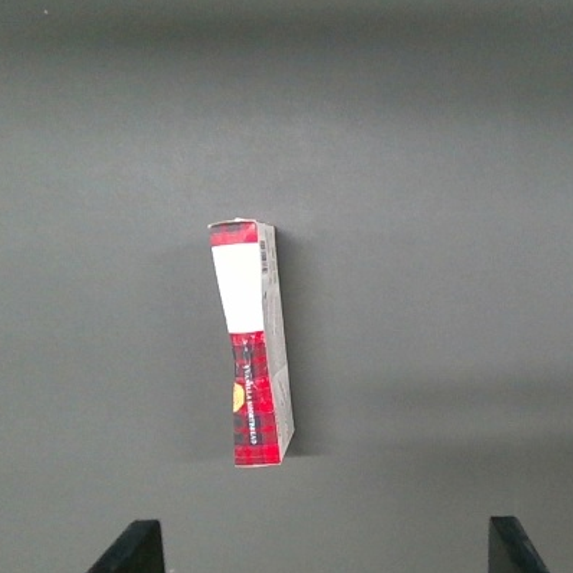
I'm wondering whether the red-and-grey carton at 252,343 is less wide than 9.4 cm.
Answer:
Yes
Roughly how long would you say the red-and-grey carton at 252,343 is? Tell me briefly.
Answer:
Maybe 22 cm.
